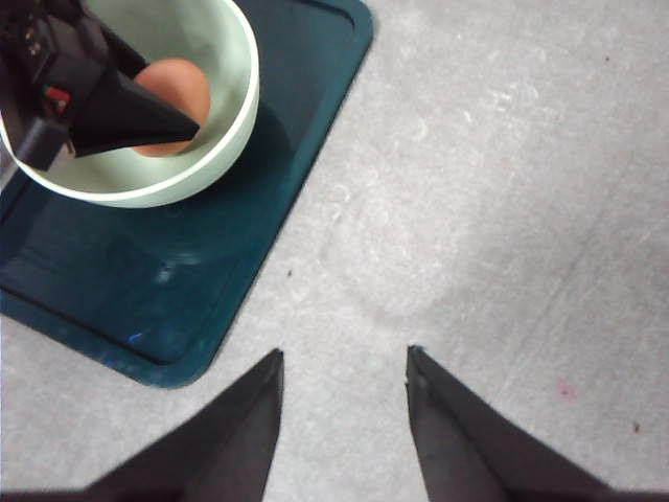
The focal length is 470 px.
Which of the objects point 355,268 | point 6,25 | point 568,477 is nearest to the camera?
point 568,477

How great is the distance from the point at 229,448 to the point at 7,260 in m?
0.263

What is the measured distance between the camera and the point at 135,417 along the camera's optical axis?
9.91 inches

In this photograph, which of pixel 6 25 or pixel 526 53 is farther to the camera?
pixel 526 53

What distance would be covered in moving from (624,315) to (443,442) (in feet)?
0.685

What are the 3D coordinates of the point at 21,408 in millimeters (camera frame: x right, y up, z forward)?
(-174, -86, 255)

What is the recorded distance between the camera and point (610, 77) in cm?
29.2

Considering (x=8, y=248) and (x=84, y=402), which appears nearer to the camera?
(x=84, y=402)

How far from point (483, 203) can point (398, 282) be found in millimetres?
68

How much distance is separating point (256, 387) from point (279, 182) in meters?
0.194

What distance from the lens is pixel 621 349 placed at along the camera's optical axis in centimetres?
24.9

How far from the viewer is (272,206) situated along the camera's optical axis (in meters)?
0.274

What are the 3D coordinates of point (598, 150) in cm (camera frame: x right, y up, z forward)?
(15.0, 5.9, 27.9)

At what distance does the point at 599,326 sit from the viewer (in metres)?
0.253

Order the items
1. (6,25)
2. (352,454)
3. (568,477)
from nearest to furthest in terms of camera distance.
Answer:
(568,477) → (6,25) → (352,454)

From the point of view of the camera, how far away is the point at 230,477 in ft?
0.266

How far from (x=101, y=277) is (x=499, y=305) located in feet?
0.730

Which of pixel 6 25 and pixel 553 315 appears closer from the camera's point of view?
pixel 6 25

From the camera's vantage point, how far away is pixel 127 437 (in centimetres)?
24.9

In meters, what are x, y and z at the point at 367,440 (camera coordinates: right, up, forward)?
(0.012, -0.098, 0.244)

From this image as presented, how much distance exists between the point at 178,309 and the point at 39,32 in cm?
14.4

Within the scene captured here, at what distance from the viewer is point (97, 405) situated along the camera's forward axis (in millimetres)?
254

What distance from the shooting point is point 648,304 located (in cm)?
25.4
